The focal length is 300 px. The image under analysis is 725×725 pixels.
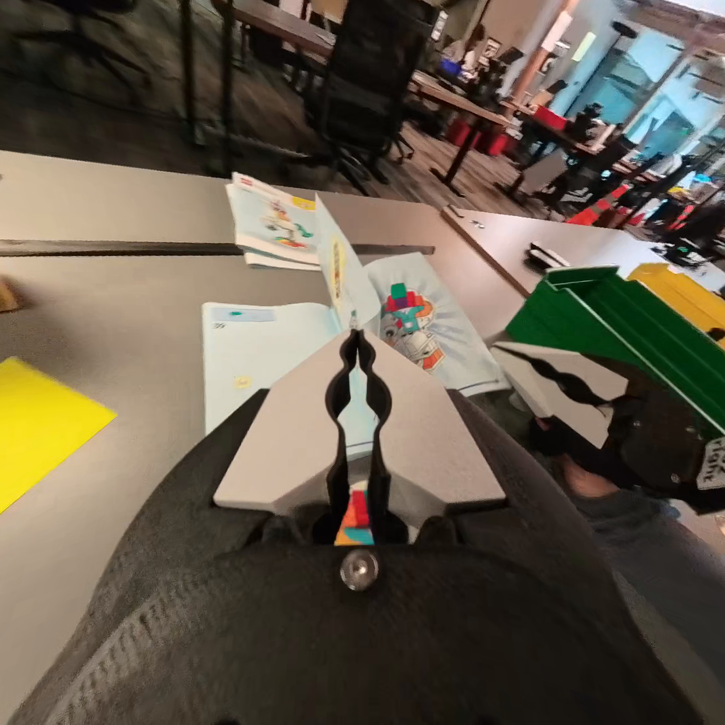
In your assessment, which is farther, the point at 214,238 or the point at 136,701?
the point at 214,238

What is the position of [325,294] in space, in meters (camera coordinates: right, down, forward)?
(-0.044, -0.081, 0.361)

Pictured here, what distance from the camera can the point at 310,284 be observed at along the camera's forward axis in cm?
36.3

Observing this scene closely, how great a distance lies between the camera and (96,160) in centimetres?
144.7

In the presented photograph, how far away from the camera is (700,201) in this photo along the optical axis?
373.1 centimetres

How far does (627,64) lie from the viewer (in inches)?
181.82

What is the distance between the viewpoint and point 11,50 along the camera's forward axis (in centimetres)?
176.5

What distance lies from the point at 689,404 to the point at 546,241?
640mm

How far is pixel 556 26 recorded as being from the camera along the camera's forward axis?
4834 mm

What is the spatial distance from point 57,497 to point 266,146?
2486 millimetres

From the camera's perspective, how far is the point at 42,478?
0.568 ft

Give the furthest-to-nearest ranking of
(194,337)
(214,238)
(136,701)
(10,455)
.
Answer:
(214,238) → (194,337) → (10,455) → (136,701)

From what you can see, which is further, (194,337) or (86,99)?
(86,99)

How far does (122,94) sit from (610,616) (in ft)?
9.734

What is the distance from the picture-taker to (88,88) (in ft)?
5.950

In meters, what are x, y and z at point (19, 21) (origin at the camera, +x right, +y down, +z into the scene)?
(-2.290, -2.278, 2.031)

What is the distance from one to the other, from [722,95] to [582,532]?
7.383 metres

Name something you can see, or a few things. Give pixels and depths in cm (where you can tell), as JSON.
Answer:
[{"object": "green bin", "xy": [627, 333]}, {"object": "yellow bin", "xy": [674, 290], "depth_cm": 64.9}, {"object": "open pale-blue instruction booklet", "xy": [251, 353], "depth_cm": 27.1}, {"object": "yellow sheet", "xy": [39, 423], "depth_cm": 18.8}]
